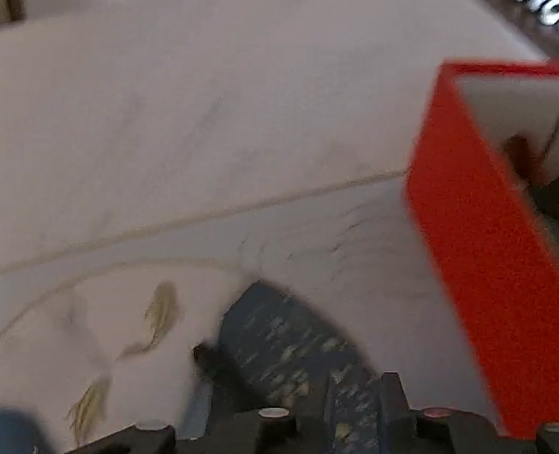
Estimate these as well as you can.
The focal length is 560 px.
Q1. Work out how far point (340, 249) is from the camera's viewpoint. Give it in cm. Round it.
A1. The depth is 34 centimeters.

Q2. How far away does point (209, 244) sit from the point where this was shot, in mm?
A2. The depth is 335 millimeters.

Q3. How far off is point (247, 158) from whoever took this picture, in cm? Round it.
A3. About 38 centimeters from the camera.

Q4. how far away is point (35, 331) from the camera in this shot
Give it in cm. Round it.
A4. The depth is 29 centimeters.

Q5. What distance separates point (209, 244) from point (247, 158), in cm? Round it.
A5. Close to 8 centimeters.

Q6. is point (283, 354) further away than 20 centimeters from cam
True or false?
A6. True.

